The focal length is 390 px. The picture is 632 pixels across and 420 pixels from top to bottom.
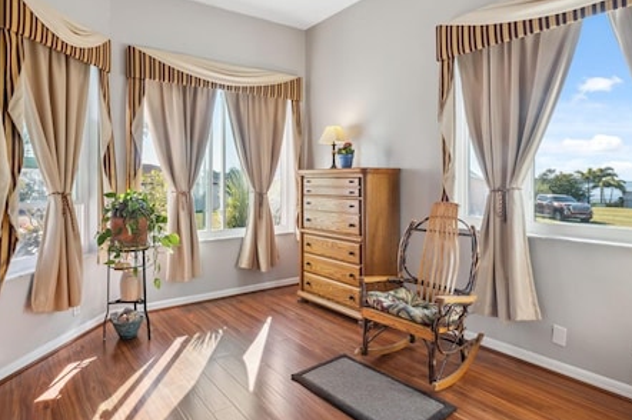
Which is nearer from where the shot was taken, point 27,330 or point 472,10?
point 27,330

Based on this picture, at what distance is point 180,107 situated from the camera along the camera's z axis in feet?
11.7

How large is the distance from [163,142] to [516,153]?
2869mm

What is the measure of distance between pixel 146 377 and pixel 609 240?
2.99m

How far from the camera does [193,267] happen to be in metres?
3.71

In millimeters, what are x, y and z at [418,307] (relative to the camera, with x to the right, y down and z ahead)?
(651, 637, 2776)

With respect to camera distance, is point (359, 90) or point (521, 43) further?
point (359, 90)

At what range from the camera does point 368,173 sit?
3.41 meters

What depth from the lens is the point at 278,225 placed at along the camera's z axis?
15.2 feet

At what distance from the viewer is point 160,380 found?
2.43m

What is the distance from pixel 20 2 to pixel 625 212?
3.90m

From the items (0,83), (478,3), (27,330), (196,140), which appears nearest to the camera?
(0,83)

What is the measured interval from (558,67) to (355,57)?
187cm

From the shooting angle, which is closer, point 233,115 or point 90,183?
point 90,183

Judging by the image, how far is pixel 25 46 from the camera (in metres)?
2.22

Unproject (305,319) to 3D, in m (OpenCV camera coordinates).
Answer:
(-0.13, 0.97, 3.60)

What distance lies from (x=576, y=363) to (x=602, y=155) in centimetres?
132

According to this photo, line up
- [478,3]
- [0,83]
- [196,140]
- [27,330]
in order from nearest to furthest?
[0,83] → [27,330] → [478,3] → [196,140]

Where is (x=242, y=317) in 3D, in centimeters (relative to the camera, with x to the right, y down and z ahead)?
(-69, 96, 355)

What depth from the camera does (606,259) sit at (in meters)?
2.63

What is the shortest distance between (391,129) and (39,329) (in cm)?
329

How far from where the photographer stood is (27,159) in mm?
2473

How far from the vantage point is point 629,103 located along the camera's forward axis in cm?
256
